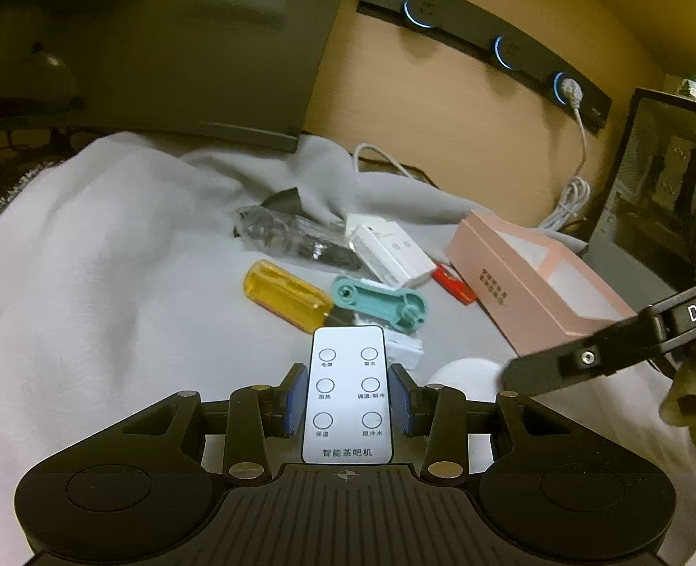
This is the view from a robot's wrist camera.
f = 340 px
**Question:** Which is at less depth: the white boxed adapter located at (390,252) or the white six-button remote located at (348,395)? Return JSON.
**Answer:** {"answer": "white six-button remote"}

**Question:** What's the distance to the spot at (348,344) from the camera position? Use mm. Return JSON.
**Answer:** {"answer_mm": 141}

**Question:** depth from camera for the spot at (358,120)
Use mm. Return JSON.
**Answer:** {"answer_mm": 455}

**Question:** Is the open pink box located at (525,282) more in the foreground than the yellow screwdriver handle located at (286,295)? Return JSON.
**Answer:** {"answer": false}

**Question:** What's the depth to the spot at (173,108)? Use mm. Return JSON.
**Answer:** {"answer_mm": 290}

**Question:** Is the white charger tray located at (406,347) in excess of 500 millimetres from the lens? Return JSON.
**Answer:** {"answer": false}

